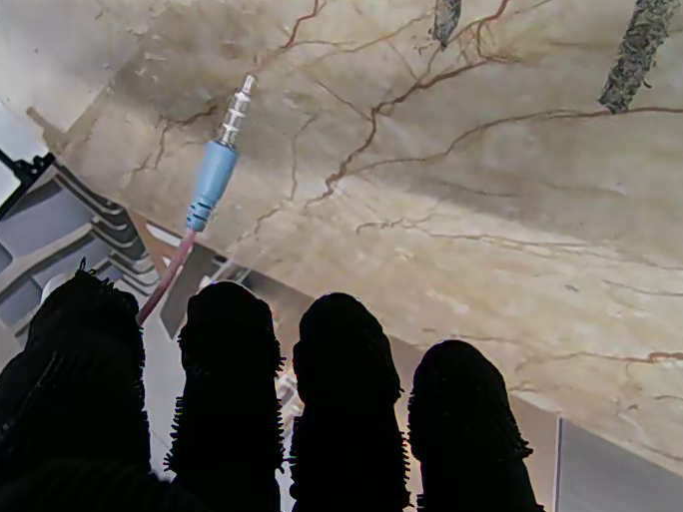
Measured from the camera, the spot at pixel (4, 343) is 80.3 cm away.
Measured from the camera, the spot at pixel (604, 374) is 33.9 cm away.
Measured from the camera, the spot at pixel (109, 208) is 89.6 cm away.
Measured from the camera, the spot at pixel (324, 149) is 30.7 cm away.
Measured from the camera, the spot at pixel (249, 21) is 24.9 cm away.
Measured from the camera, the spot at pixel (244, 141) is 35.7 cm away.
